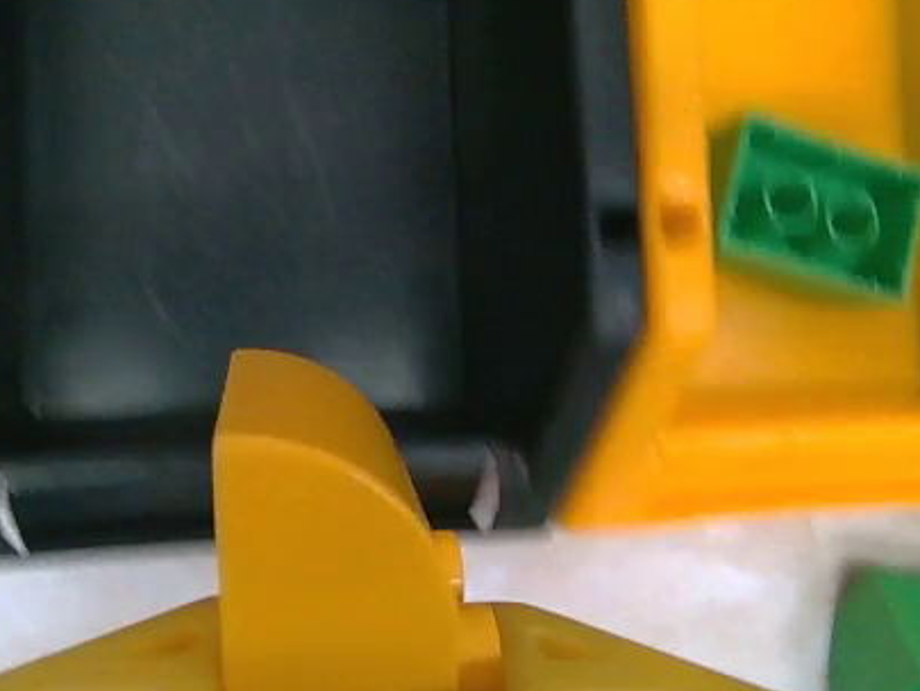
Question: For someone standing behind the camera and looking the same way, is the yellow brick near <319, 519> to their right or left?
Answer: left

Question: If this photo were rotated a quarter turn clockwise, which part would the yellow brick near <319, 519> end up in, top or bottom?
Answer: top

